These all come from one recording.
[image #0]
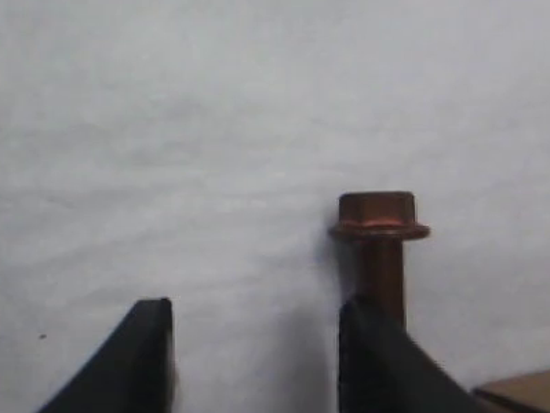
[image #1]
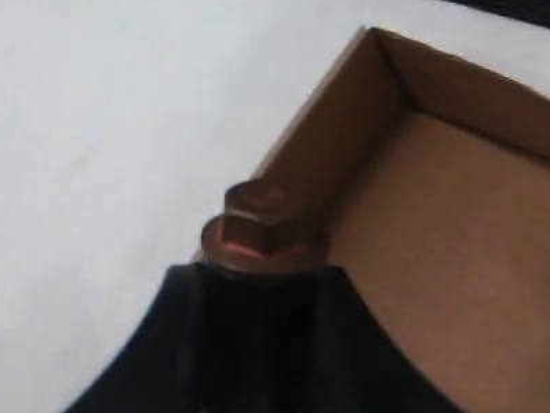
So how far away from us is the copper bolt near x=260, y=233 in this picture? 10.6 centimeters
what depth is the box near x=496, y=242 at 23.0 centimeters
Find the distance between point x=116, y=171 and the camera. 31.1 centimeters
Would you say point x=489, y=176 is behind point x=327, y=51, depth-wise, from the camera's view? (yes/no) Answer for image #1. no
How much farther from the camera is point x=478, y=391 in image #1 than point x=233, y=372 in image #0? 7.2 centimeters
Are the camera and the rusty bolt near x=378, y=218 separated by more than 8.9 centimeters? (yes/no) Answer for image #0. yes
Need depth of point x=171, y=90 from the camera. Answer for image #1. 31.9 centimeters
